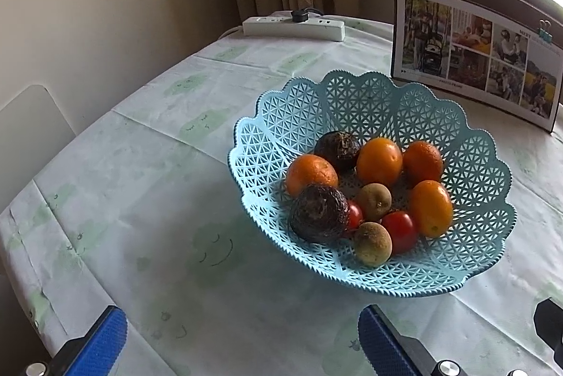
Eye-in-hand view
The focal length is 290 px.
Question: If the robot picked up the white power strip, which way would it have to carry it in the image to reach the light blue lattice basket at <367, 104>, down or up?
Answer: down

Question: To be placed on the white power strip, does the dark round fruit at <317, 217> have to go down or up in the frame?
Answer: up

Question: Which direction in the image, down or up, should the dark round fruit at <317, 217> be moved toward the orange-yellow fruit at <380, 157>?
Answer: up

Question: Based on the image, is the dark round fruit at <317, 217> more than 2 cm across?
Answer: yes

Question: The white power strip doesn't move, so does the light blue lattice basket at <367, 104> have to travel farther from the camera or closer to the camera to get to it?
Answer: farther

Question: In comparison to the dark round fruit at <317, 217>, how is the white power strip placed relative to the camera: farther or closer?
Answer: farther

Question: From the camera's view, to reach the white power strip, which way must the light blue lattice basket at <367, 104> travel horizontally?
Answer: left

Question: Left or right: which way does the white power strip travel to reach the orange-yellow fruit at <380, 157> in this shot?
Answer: right

